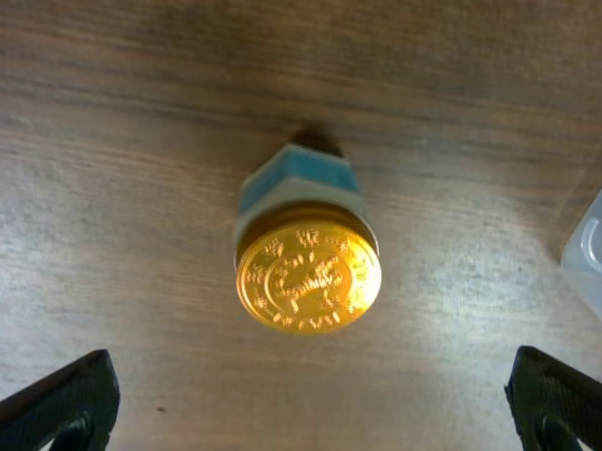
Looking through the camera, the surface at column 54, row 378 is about 8 centimetres away.
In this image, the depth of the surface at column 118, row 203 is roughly 16 centimetres.
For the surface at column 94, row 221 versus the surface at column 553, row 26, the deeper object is the surface at column 94, row 221.
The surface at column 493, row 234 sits 17 centimetres from the camera.
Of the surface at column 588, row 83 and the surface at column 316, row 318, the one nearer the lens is the surface at column 316, row 318.
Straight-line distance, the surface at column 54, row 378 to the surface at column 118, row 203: 9 centimetres.
